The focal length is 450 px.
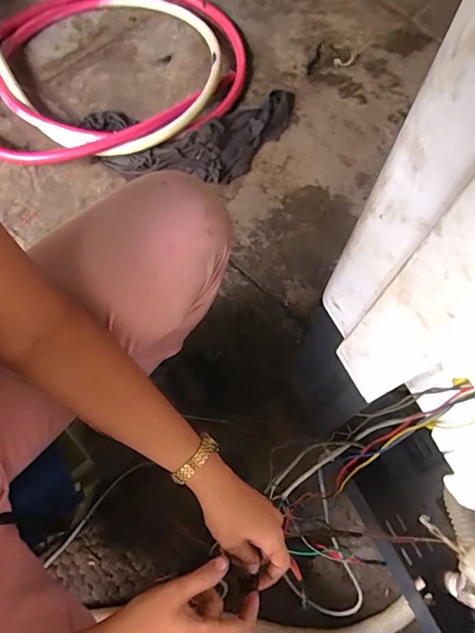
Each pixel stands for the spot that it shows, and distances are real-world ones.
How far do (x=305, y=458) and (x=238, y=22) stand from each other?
3.286ft

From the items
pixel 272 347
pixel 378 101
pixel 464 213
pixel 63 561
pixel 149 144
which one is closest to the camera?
pixel 464 213

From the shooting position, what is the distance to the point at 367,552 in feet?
2.324

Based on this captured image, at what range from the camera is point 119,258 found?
0.393 metres

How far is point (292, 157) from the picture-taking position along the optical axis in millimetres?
987

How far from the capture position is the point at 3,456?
0.443 metres

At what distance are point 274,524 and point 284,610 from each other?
12.17 inches

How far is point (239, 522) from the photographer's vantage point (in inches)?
16.81

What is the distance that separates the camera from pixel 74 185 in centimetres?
93.6

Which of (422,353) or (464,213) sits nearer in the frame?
(464,213)

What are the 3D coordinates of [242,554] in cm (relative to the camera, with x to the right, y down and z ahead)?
(0.5, 24.7, 44.2)

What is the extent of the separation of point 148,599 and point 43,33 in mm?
1150

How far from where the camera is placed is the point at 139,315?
423 millimetres

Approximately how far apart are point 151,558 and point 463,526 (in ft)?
1.485

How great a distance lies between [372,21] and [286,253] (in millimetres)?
651

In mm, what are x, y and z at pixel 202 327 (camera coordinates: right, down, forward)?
(-65, 22, 824)

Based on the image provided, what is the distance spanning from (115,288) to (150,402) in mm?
112

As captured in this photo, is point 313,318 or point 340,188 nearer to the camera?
point 313,318

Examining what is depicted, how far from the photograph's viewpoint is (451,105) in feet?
0.808

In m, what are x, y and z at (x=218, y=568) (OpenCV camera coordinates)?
(-0.018, 0.239, 0.402)

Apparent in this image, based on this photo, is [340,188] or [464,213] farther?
[340,188]

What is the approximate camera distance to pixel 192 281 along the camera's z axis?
426 millimetres

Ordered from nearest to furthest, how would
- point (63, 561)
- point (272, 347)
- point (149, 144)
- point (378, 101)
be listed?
point (63, 561) < point (272, 347) < point (149, 144) < point (378, 101)
